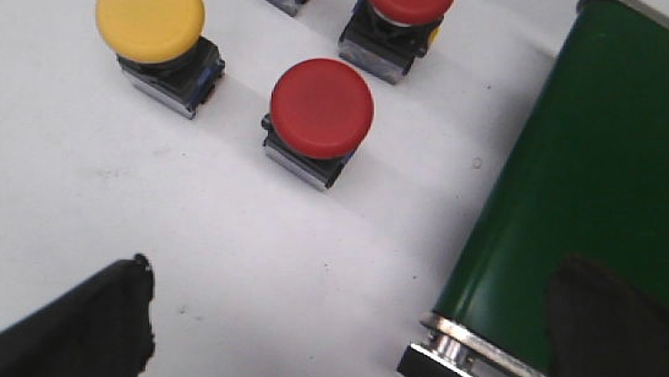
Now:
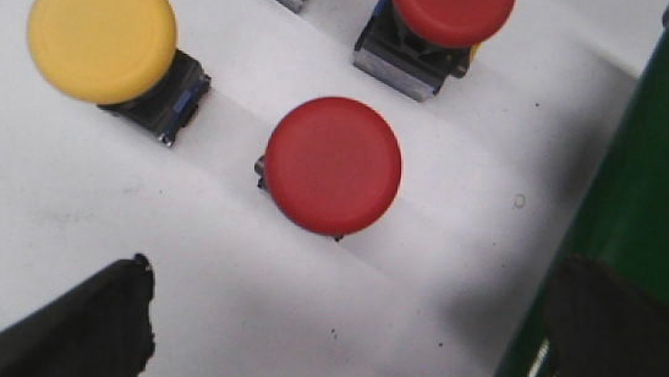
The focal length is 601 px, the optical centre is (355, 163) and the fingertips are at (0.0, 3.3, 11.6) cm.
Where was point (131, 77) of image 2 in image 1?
[169, 44]
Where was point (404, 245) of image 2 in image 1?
[383, 198]
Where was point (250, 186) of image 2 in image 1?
[256, 150]
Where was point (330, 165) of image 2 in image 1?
[319, 105]
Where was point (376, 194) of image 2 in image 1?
[354, 127]
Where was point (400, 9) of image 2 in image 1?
out of view
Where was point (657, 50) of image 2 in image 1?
[571, 32]
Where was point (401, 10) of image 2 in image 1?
out of view
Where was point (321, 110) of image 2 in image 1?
[311, 67]
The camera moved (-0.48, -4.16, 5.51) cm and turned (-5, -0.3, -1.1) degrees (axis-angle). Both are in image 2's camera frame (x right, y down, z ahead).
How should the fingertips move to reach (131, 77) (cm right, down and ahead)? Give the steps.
Match in image 1: (169, 44)
Lens distortion: small
With the camera's turn undone = (169, 44) rotated by (5, 0.3, 1.1) degrees = (171, -15)
Disparity in y = -15 - 77 = -92 px
Pixels from centre = -15 - 163 = -178 px
Depth = (focal length * move down - pixels from centre * move ahead) / disparity = (601 * (-4.16) - (-178) * 5.51) / (-92) = (-2500.16 - (-980.78)) / (-92) = -1519.38 / (-92) = 16.5 cm
Right of the camera = (x - centre x) * depth / focal length = (131 - 355) * 16.5 / 601 = -6.1 cm
Down from the camera = (y - centre y) * depth / focal length = (77 - 163) * 16.5 / 601 = -2.4 cm
Offset = (right, down, depth) - fingertips = (-6.1, -2.4, 16.5) - (0.0, 3.3, 11.6) = (-6.1, -5.7, 4.9) cm
Is that point where the fingertips would close? no
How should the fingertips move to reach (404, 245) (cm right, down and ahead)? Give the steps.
Match in image 1: (383, 198)
Lens distortion: small
With the camera's turn undone = (383, 198) rotated by (5, 0.3, 1.1) degrees = (386, 146)
Disparity in y = 146 - 245 = -99 px
Pixels from centre = 146 - 163 = -17 px
Depth = (focal length * move down - pixels from centre * move ahead) / disparity = (601 * (-4.16) - (-17) * 5.51) / (-99) = (-2500.16 - (-93.67)) / (-99) = -2406.49 / (-99) = 24.3 cm
Right of the camera = (x - centre x) * depth / focal length = (404 - 355) * 24.3 / 601 = 2.0 cm
Down from the camera = (y - centre y) * depth / focal length = (245 - 163) * 24.3 / 601 = 3.3 cm
Offset = (right, down, depth) - fingertips = (2.0, 3.3, 24.3) - (0.0, 3.3, 11.6) = (2.0, 0.0, 12.7) cm
Is that point where the fingertips would close? no
